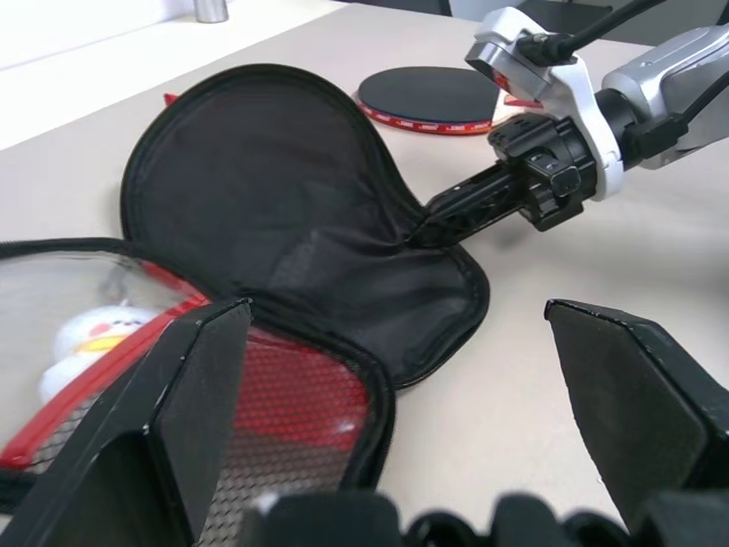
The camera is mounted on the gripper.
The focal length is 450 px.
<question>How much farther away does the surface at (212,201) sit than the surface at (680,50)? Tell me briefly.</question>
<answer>About 6.4cm.</answer>
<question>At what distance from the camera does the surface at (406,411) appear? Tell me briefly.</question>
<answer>About 21.7cm from the camera.</answer>
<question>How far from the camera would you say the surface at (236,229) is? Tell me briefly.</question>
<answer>Depth: 29.0cm.</answer>
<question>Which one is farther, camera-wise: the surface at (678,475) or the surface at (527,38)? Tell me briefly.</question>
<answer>The surface at (527,38) sits farther back.</answer>
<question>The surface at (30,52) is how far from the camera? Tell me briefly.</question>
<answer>About 57.4cm from the camera.</answer>
